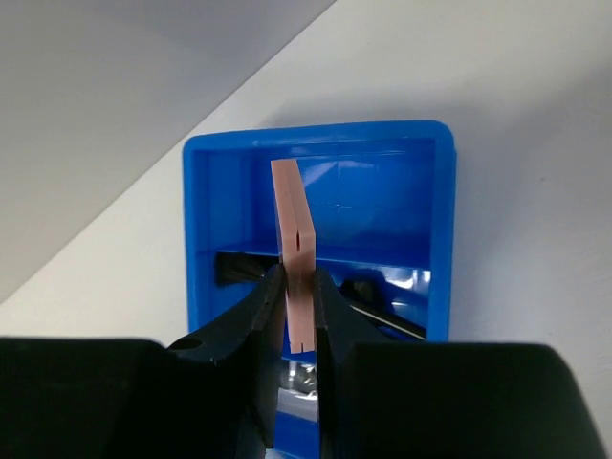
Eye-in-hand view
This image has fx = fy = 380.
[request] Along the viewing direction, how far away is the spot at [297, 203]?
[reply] roughly 13.7 centimeters
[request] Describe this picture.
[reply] A dark two-fingered gripper holds a pinkish block over an open container with a few dark and clear items inside, resting on a pale surface.
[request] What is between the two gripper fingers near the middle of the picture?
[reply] It is a long, narrow, pinkish-tan block.
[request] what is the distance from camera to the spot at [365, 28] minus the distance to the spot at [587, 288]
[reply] roughly 4.4 centimeters
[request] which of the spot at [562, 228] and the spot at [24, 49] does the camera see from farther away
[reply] the spot at [562, 228]
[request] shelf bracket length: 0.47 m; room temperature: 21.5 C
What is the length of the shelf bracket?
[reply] The shelf bracket is 0.47 m long.
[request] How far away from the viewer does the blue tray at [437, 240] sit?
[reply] roughly 21.8 centimeters
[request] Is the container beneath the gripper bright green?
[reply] No, the container beneath the gripper is blue.
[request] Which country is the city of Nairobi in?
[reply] Nairobi is in Kenya.
